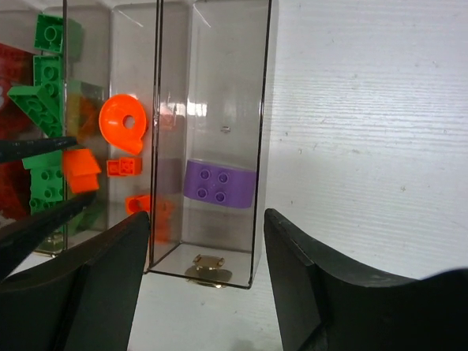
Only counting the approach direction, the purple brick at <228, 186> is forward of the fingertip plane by 7.7 cm.
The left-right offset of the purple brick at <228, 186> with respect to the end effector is 1.5 cm to the right.
